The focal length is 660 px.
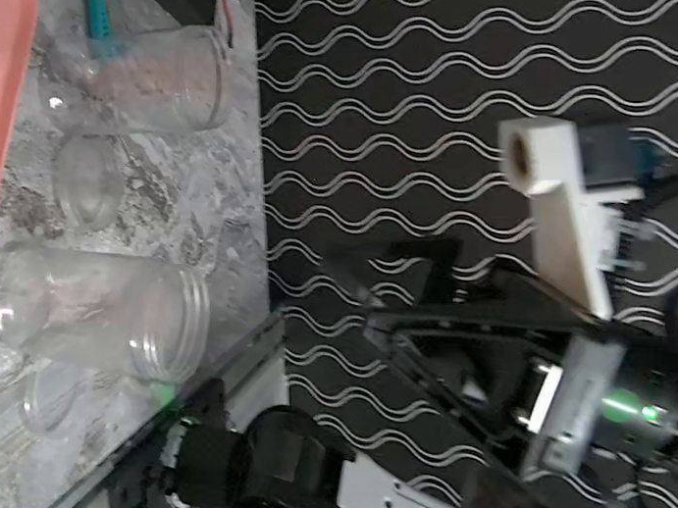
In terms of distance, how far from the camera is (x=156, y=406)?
585 mm

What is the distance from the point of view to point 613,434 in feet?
1.18

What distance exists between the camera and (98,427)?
49.8 centimetres

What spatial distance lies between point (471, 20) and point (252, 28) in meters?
0.24

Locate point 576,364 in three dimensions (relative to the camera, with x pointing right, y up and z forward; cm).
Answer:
(9.6, -4.1, 33.8)

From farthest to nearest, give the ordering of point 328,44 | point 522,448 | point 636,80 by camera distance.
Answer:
1. point 328,44
2. point 636,80
3. point 522,448

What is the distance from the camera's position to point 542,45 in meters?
0.76

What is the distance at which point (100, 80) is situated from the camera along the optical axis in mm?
439

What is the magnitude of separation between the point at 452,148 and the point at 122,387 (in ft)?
1.50

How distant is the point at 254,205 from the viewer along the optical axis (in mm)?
788

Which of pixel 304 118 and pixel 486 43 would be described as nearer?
pixel 486 43

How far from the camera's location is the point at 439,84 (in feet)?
2.59

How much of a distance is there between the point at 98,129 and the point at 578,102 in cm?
51.1

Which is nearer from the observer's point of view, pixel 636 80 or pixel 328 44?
pixel 636 80

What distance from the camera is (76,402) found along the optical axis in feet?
1.53

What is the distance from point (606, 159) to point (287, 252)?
0.55 metres

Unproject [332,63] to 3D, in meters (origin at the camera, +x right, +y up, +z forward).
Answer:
(-0.010, 0.220, 0.813)

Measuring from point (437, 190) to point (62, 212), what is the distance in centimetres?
48.2

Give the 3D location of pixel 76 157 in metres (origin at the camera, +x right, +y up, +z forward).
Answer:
(-0.189, 0.064, 0.448)

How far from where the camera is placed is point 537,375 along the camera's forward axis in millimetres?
347

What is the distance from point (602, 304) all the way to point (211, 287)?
0.41m

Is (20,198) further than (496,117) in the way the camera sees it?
No

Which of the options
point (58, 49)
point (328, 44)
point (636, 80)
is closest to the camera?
point (58, 49)
